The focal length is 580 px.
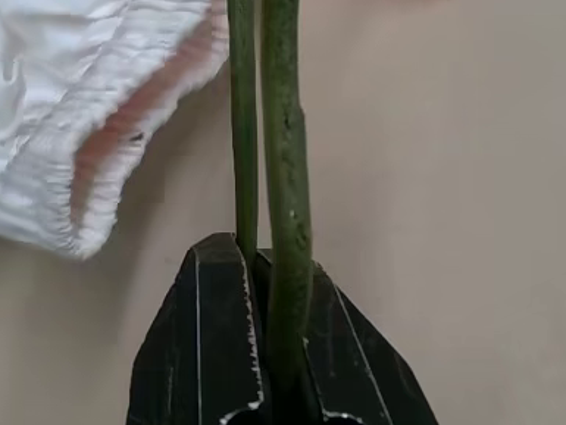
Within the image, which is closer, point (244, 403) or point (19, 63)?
point (244, 403)

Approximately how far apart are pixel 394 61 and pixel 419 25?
13 mm

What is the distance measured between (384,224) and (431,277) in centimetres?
1.7

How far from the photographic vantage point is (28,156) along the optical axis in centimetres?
10.6

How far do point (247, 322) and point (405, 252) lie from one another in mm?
83

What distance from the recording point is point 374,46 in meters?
0.15

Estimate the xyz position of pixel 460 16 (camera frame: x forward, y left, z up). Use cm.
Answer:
(16.0, -4.6, 5.1)

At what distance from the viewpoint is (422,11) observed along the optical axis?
157 mm

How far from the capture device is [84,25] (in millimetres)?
119

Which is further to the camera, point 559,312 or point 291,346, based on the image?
point 559,312

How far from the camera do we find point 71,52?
0.388 ft

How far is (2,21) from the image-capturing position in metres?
0.12

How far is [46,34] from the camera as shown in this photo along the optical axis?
119 millimetres

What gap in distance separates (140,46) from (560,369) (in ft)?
0.41

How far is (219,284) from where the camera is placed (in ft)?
0.24

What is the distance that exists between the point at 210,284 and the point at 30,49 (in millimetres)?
78

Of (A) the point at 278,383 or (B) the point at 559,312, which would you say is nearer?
(A) the point at 278,383

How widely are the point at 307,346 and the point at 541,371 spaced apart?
0.342ft

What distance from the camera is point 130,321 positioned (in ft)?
0.41

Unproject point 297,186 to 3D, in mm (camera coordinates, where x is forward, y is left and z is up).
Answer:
(63, -1, 3)

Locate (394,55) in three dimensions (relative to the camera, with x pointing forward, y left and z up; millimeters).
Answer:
(152, -28, 40)
